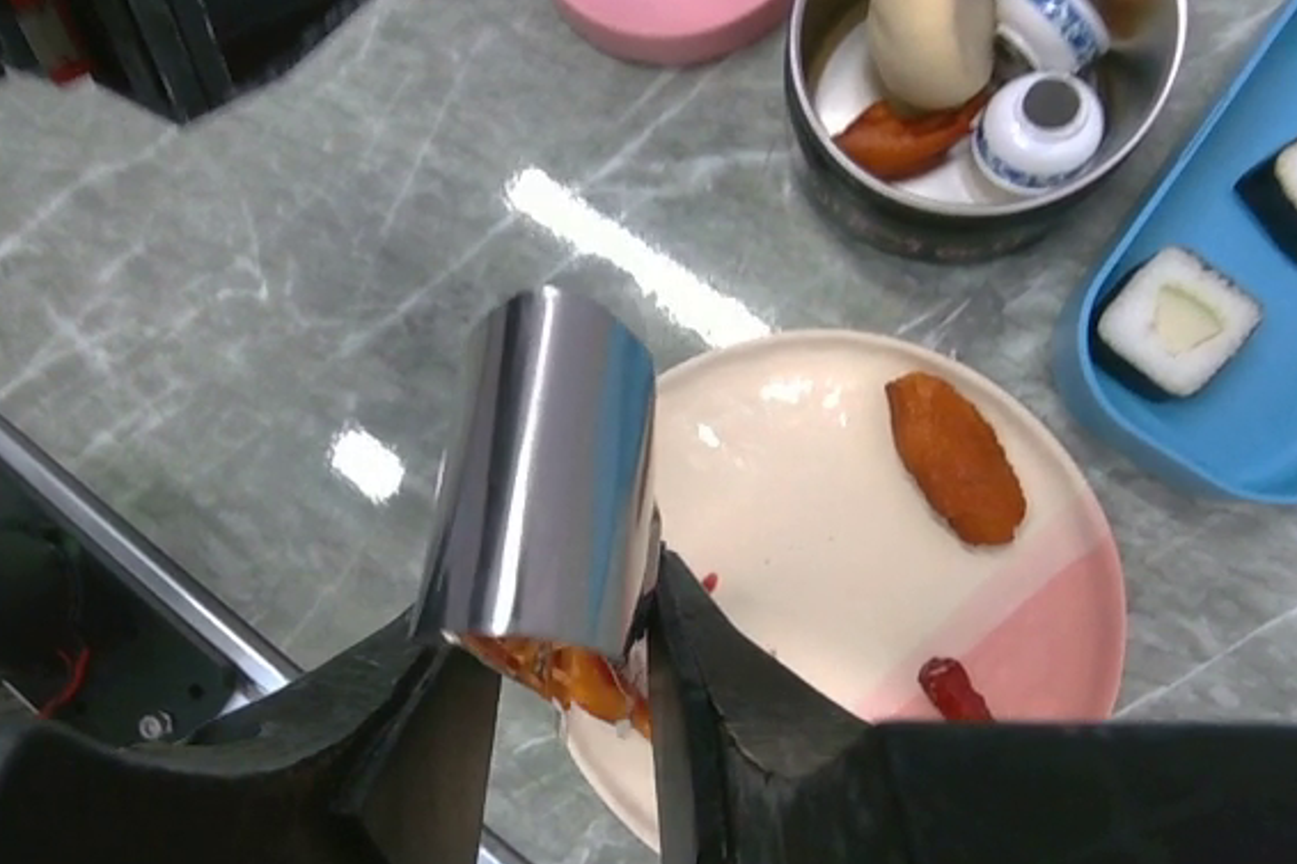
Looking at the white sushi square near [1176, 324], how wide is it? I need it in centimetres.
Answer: 4.0 centimetres
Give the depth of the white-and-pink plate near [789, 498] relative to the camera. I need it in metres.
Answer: 0.337 metres
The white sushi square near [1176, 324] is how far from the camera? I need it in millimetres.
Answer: 297 millimetres
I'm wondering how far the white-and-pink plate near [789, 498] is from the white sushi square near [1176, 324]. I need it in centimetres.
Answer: 14.1 centimetres
